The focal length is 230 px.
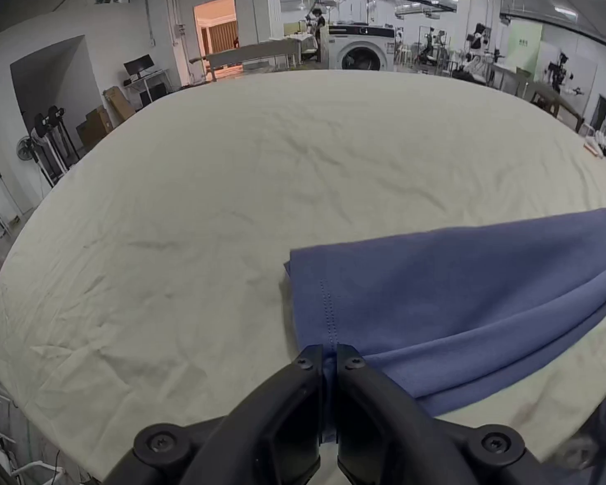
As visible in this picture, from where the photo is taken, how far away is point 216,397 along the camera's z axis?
10.9cm

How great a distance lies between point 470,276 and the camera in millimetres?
152

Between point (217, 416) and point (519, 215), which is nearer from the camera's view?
point (217, 416)

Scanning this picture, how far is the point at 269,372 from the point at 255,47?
206.5 centimetres

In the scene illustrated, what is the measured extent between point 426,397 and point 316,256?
125mm

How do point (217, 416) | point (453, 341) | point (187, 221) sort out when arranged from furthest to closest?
point (187, 221) → point (453, 341) → point (217, 416)

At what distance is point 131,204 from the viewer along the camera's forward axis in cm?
24.6

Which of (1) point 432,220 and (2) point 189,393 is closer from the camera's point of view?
(2) point 189,393

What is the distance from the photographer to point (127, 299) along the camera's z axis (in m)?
0.156

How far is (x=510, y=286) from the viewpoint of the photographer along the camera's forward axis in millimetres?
144

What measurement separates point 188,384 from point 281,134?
32.0 cm

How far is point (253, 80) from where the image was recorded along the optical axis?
0.723 meters

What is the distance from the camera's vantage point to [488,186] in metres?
0.212

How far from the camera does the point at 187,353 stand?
0.126 meters

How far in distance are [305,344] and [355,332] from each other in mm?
33

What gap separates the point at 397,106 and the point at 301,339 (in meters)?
0.467

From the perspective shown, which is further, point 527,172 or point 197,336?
point 527,172

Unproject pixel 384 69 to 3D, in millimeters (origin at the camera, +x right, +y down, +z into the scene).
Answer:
(691, -1574, 1646)

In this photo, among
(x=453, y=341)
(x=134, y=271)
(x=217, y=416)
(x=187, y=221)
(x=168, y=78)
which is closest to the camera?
(x=217, y=416)

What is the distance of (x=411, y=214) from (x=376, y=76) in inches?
30.54

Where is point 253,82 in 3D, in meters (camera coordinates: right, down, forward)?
(-0.190, -0.561, 0.693)

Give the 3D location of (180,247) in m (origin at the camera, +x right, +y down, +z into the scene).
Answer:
(-0.107, 0.004, 0.187)

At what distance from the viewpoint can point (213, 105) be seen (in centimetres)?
51.8
